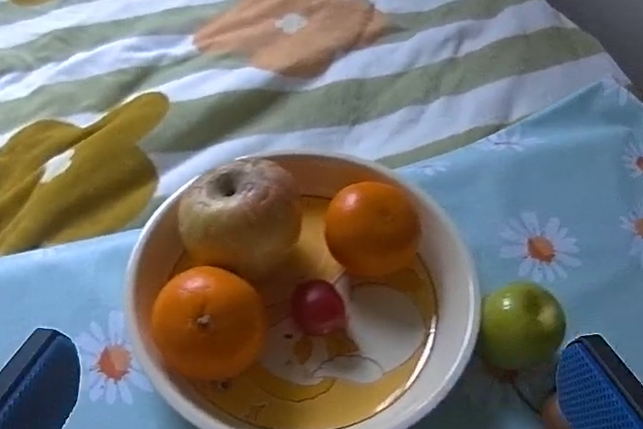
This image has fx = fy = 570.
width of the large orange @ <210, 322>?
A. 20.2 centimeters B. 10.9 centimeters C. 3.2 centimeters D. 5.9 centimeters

D

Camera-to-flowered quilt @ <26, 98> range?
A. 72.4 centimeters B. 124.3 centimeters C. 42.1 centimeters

A

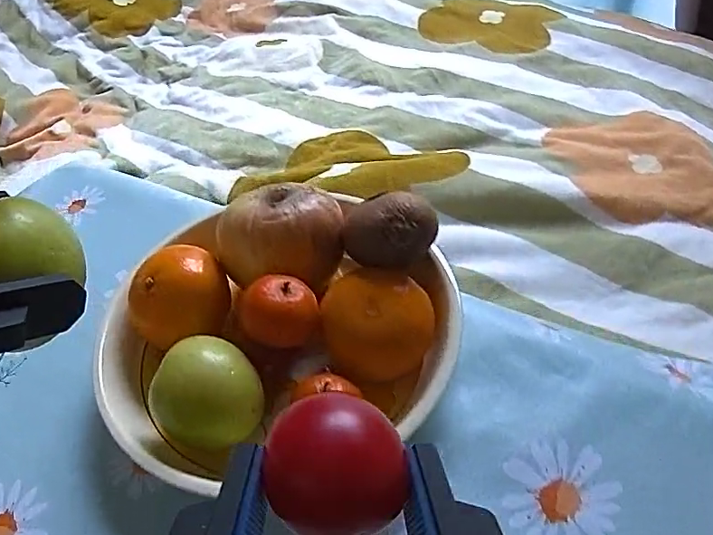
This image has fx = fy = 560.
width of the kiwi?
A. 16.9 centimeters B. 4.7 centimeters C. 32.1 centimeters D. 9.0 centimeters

B

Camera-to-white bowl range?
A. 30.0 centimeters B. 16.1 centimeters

A

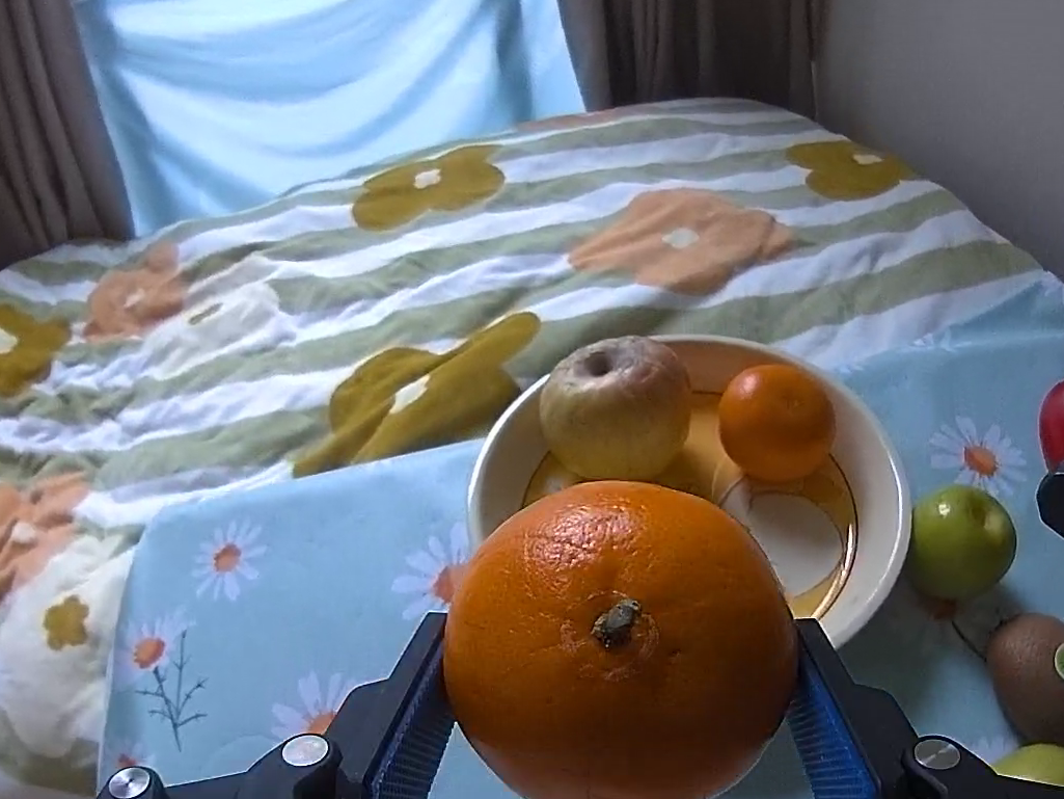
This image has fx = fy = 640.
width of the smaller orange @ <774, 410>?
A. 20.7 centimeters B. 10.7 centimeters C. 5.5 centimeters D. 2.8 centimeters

C

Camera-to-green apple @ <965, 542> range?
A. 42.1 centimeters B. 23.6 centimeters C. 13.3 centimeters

B

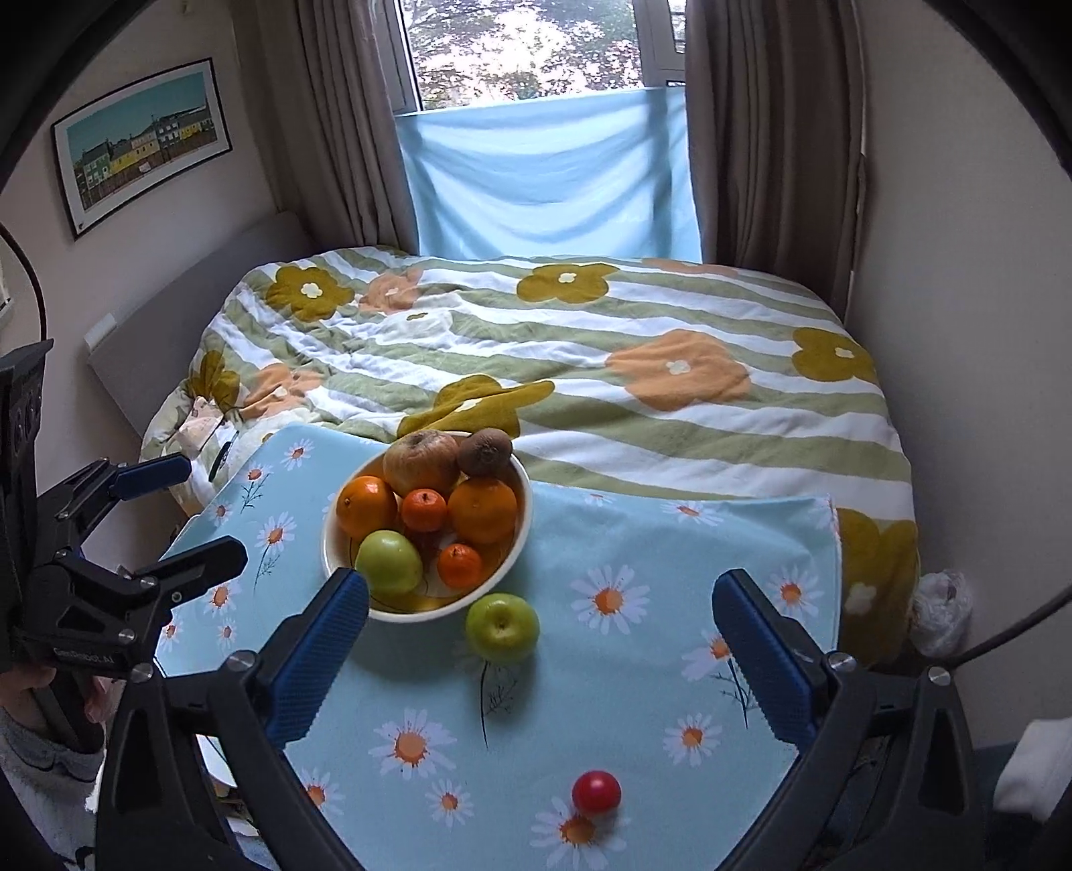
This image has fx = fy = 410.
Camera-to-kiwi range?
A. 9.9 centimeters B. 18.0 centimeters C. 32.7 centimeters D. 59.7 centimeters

C

